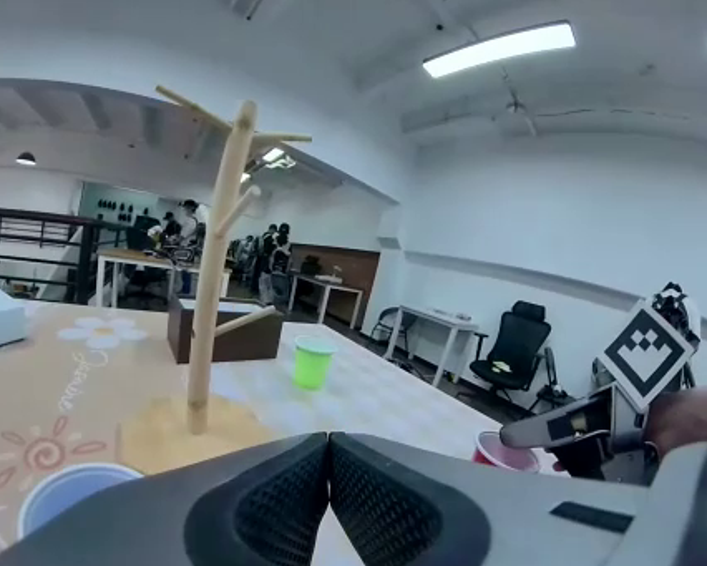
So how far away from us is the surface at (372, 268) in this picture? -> approx. 4.54m
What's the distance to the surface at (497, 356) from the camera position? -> approx. 2.59m
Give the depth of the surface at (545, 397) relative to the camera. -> approx. 2.20m
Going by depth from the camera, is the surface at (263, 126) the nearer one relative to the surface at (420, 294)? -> yep
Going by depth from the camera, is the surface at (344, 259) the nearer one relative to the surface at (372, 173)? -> nope
